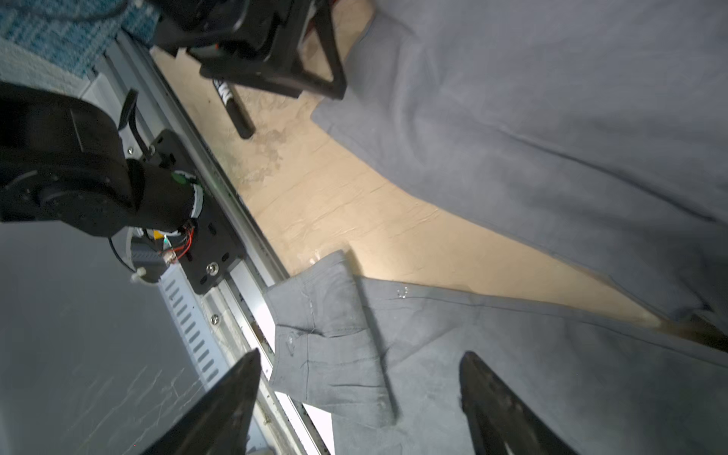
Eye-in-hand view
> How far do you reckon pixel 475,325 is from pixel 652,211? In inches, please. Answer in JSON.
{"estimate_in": 5.1}
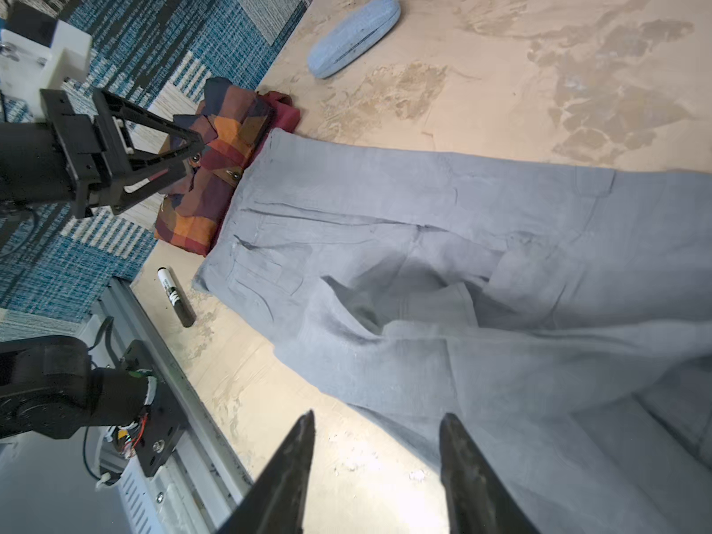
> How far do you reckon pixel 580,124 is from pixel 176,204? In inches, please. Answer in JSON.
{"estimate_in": 21.3}
